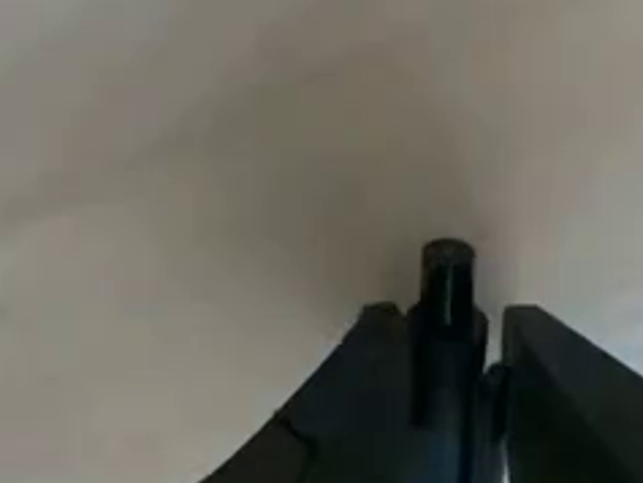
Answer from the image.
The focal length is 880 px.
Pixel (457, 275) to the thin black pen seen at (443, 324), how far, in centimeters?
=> 0.6 centimeters
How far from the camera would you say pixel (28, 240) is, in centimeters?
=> 10.8 centimeters
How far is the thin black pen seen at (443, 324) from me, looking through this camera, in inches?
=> 4.0 inches
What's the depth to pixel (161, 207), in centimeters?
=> 10.7 centimeters
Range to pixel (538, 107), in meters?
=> 0.103 meters
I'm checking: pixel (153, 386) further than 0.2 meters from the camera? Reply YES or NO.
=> NO
